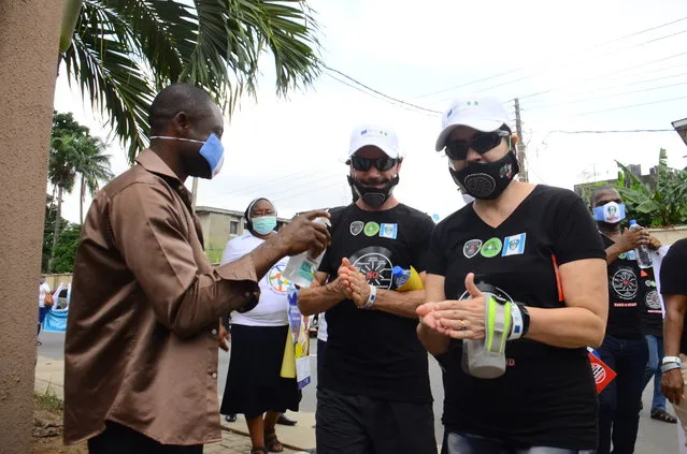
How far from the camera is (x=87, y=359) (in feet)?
6.41

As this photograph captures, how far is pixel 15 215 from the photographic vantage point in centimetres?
319

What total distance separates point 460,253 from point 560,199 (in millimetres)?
419

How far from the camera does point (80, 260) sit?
6.66ft

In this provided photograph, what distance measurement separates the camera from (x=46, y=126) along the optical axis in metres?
3.35

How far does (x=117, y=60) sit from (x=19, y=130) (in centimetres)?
342

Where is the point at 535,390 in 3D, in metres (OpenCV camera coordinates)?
(0.65, 0.55, 2.00)

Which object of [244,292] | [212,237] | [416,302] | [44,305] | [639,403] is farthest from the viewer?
[212,237]

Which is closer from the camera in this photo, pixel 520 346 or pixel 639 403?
pixel 520 346

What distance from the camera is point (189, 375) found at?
193cm

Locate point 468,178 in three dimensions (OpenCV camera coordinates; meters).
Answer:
(0.48, -0.19, 2.26)

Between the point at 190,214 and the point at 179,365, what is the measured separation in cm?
58

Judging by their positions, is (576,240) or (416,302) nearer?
(576,240)

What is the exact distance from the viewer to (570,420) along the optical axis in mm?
1960

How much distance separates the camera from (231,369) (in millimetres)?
4922

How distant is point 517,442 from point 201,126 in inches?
63.9

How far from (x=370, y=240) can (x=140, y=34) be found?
165 inches

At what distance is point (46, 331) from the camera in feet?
70.8

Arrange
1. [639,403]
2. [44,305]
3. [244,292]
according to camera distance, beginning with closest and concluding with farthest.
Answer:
[244,292] → [639,403] → [44,305]

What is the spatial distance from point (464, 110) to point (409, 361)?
50.9 inches

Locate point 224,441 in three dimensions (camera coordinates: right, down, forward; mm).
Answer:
(-1079, 1944, 5332)

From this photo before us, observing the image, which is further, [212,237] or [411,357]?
[212,237]

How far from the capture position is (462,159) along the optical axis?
231cm
